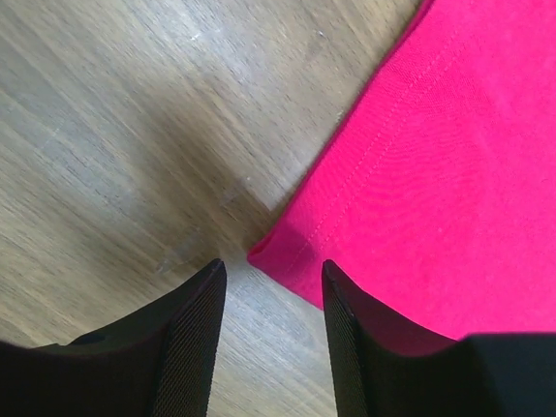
From the lens, the point at [88, 379] is about 50 millimeters away.
The nearer to the camera, of the point at [278, 204] and the point at [373, 363], is the point at [373, 363].
In this image, the depth of the point at [2, 300] is roughly 140 millimeters.
Of the point at [409, 236] and the point at [52, 306], the camera is closer to the point at [52, 306].
A straight line from the point at [409, 236] to the point at [278, 204] would be 63 millimeters long.
The depth of the point at [155, 276] is 150 millimeters.
